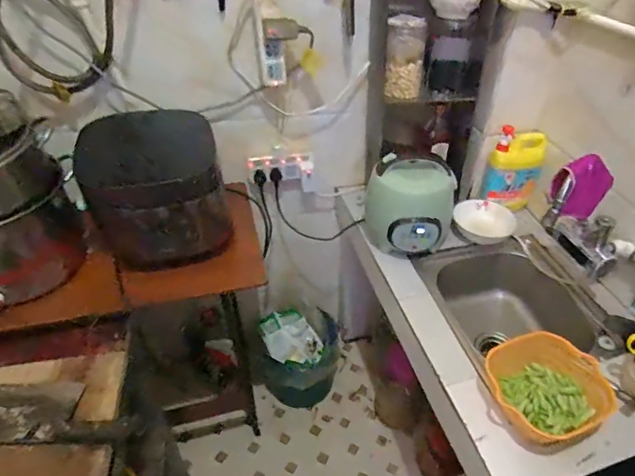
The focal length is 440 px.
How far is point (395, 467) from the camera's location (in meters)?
1.325

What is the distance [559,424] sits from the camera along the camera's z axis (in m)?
0.673

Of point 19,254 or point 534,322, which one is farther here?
point 534,322

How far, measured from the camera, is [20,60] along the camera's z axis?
99.9 cm

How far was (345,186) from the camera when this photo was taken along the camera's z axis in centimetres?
136.9

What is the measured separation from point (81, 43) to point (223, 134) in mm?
321

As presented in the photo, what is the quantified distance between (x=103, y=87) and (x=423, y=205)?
754 mm

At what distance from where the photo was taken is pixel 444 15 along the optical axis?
3.396ft

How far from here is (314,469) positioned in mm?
1339

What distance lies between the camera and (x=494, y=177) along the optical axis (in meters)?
1.205

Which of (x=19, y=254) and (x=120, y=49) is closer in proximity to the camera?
(x=19, y=254)

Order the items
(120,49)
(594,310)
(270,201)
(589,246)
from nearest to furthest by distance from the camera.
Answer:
1. (589,246)
2. (594,310)
3. (120,49)
4. (270,201)

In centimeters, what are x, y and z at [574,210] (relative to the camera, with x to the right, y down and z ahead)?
(55.5, -6.1, 88.1)

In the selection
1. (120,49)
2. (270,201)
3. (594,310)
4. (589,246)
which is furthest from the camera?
(270,201)

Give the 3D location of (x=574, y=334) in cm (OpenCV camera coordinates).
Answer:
(64.6, 24.1, 99.4)

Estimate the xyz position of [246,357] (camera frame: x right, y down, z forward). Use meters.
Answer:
(-0.219, 0.395, 1.436)

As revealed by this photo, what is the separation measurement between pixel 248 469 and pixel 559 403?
3.260 ft

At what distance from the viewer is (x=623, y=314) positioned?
2.966 feet

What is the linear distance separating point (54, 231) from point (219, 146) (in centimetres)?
43.4

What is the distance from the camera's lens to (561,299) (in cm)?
104.0

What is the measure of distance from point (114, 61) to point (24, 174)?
328 mm

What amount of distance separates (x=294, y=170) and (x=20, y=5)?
0.608 metres

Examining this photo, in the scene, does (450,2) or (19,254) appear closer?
(19,254)
